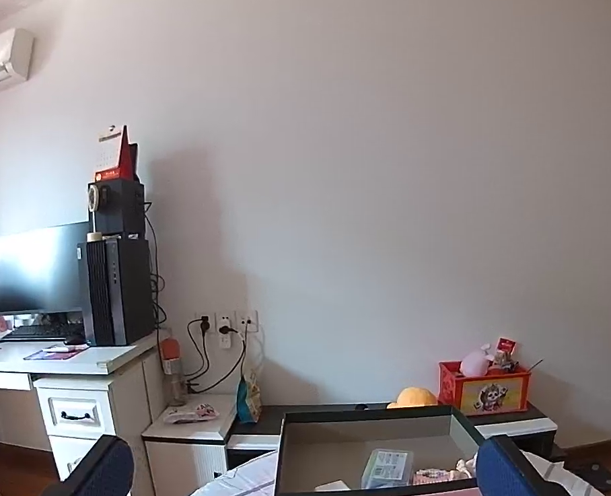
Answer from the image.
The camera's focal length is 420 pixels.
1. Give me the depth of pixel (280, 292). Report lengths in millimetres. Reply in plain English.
Looking through the camera, pixel (280, 292) is about 1626 mm away.
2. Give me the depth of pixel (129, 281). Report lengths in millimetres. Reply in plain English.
Looking through the camera, pixel (129, 281) is about 1371 mm away.
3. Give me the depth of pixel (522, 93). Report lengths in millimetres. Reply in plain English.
Looking through the camera, pixel (522, 93) is about 1631 mm away.
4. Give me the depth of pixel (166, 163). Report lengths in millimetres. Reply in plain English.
Looking through the camera, pixel (166, 163) is about 1660 mm away.
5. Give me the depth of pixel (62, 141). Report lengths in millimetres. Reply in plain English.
Looking through the camera, pixel (62, 141) is about 1687 mm away.
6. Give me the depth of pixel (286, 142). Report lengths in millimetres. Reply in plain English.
Looking through the camera, pixel (286, 142) is about 1648 mm away.
